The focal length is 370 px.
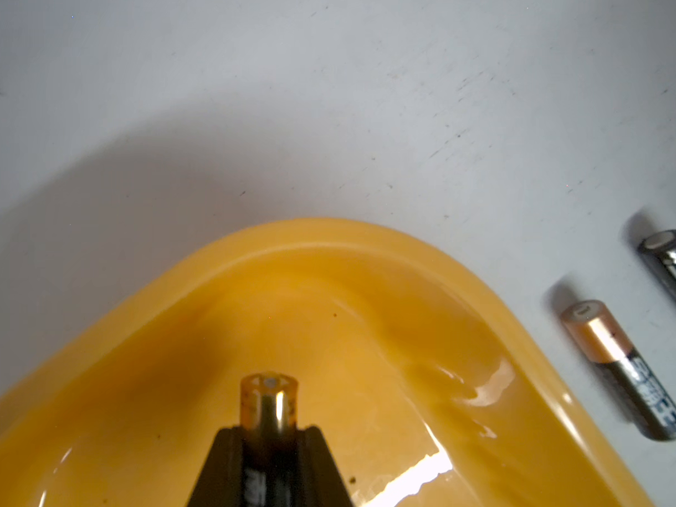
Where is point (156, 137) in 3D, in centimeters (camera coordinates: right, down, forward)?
(-6.7, -4.0, 12.6)

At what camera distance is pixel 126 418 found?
12.0 cm

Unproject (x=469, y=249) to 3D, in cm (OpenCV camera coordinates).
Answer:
(4.7, -0.2, 15.2)

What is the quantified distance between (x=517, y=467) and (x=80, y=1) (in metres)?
0.209

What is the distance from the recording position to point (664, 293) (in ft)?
0.558

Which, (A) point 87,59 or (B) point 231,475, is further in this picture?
(A) point 87,59

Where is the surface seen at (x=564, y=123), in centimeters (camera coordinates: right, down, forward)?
(8.6, -4.8, 16.2)

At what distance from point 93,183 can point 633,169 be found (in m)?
0.207

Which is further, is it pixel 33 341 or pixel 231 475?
pixel 33 341

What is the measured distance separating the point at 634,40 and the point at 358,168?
0.406ft

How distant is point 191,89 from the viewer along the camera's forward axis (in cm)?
12.9

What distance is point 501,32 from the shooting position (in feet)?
0.515

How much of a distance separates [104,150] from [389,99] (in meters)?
0.108

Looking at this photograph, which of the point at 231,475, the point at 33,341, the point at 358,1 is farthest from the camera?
the point at 358,1

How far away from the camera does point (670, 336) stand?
17.0 centimetres

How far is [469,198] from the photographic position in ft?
0.499

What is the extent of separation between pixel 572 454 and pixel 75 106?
17.2 cm

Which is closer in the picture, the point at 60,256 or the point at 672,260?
the point at 60,256

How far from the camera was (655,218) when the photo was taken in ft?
0.556

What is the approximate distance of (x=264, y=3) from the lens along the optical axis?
0.136 meters

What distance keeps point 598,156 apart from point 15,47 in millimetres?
226

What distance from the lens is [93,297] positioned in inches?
4.73

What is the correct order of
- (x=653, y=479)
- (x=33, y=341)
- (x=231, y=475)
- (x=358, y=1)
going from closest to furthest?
(x=231, y=475)
(x=33, y=341)
(x=358, y=1)
(x=653, y=479)
